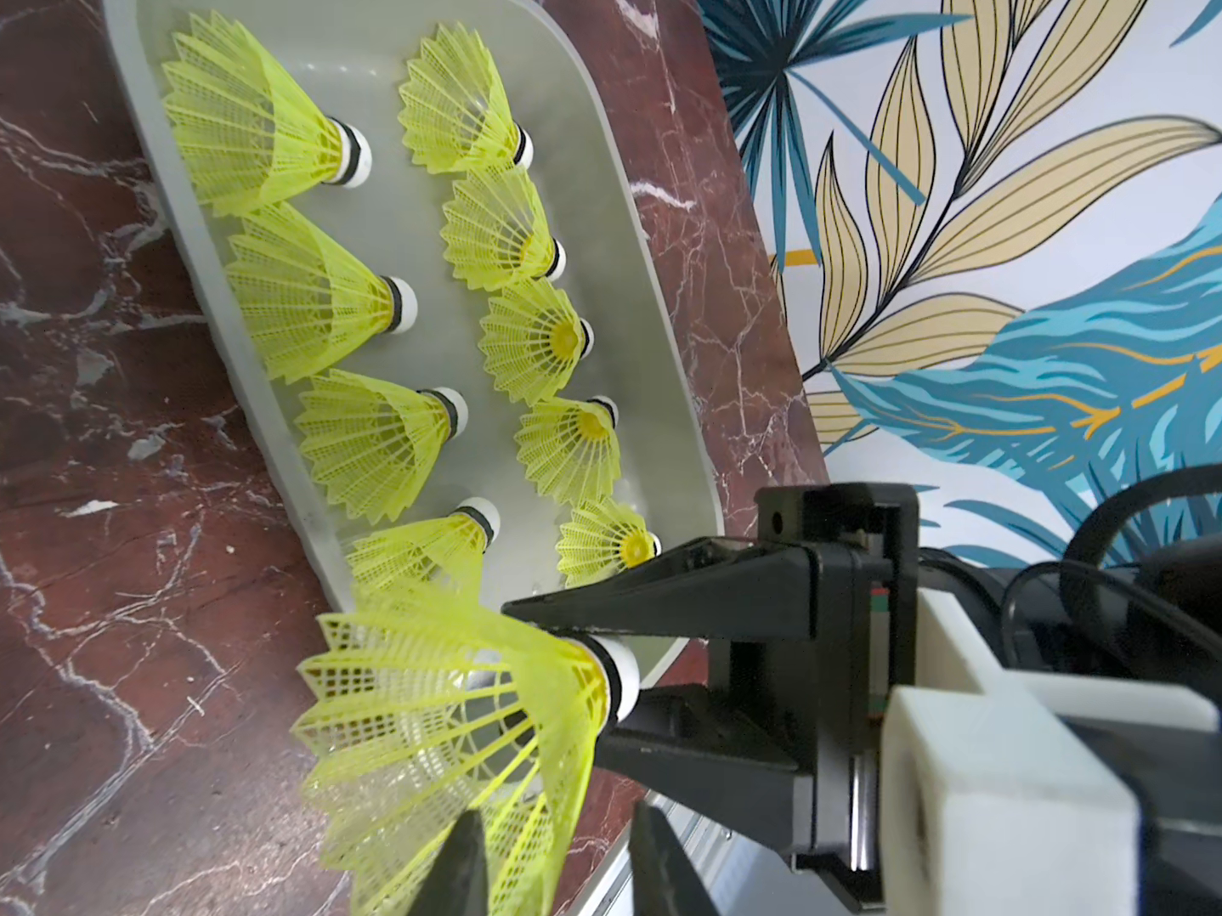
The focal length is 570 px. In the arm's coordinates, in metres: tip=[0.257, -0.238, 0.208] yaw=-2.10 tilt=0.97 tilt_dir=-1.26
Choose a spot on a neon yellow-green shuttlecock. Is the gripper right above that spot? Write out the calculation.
Neon yellow-green shuttlecock: at (376, 430)
Where the gripper would land: (225, 712)
Gap right in the image ≈ 0.040 m
Gap up in the image ≈ 0.112 m
Image right, in the arm's axes = (cos(yaw), sin(yaw)) = (cos(-2.10), sin(-2.10)) = (-0.505, -0.863)
Image up, in the arm's axes = (-sin(yaw), cos(yaw)) = (0.863, -0.505)
Move = gap right × image right + gap up × image up = 0.040 × (-0.505, -0.863) + 0.112 × (0.863, -0.505) = (0.076, -0.091) m
New position = tip + move = (0.257, -0.238) + (0.076, -0.091) = (0.333, -0.329) m
Distance to move = √(0.076² + (-0.091)²) = 0.119 m
Lined up (within 0.02 m)? 0.119 ≥ 0.02, so no
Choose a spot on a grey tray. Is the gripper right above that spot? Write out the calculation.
Grey tray: at (342, 44)
Where the gripper would land: (225, 712)
Gap right in the image ≈ 0.017 m
Gap up in the image ≈ 0.296 m
Image right, in the arm's axes = (cos(yaw), sin(yaw)) = (cos(-2.10), sin(-2.10)) = (-0.505, -0.863)
Image up, in the arm's axes = (-sin(yaw), cos(yaw)) = (0.863, -0.505)
Move = gap right × image right + gap up × image up = 0.017 × (-0.505, -0.863) + 0.296 × (0.863, -0.505) = (0.247, -0.164) m
New position = tip + move = (0.257, -0.238) + (0.247, -0.164) = (0.504, -0.402) m
Distance to move = √(0.247² + (-0.164)²) = 0.296 m
Lined up (within 0.02 m)? 0.296 ≥ 0.02, so no
